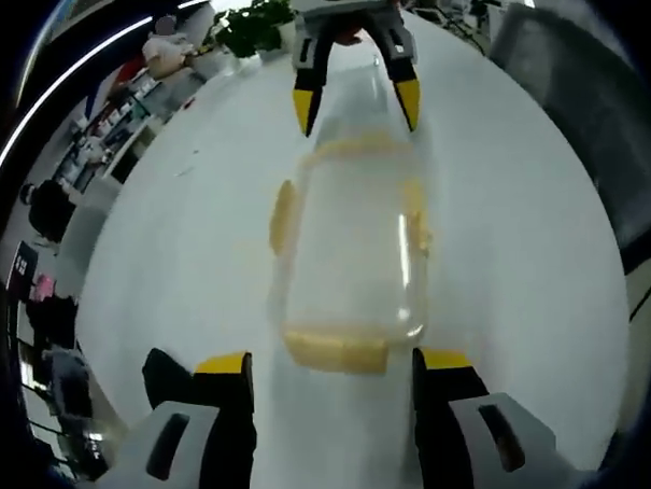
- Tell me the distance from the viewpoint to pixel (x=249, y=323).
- 16.6 centimeters
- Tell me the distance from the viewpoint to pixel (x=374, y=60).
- 32.5 centimeters
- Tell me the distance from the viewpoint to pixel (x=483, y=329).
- 11.0 centimeters
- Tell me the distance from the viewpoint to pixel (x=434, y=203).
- 16.0 centimeters
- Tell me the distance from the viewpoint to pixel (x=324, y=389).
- 12.7 centimeters
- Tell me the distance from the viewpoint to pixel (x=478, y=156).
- 16.4 centimeters
